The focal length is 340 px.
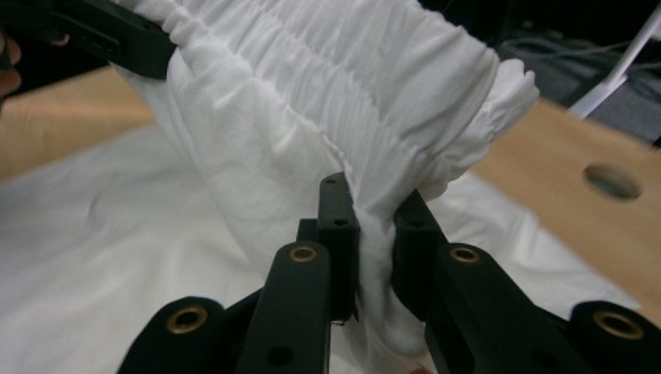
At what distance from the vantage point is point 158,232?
0.940 ft

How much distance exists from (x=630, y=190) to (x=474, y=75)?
357 millimetres

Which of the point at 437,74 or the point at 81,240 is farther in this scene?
the point at 81,240

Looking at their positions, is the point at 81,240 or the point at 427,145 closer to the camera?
the point at 427,145

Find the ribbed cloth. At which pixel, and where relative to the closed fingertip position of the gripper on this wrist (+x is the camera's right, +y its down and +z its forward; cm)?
(374,211), offset (0.3, 0.0, -2.4)

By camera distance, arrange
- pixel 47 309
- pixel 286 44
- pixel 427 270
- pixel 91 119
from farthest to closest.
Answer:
pixel 91 119
pixel 47 309
pixel 286 44
pixel 427 270

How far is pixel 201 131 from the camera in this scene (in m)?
0.13

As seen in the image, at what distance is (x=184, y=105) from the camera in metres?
0.13

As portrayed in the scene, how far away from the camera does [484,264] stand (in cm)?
6.8

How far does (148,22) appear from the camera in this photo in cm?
14.1

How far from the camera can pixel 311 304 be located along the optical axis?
0.06m

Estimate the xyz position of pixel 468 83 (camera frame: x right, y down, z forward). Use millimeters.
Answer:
(31, -23, 77)

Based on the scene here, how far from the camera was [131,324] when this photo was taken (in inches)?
9.31

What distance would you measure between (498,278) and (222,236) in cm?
25.1

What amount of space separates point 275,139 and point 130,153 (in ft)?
1.00

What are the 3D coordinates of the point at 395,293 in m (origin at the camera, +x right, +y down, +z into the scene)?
(0.016, 0.026, 0.081)

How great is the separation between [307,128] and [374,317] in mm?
63

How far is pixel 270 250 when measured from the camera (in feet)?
0.40
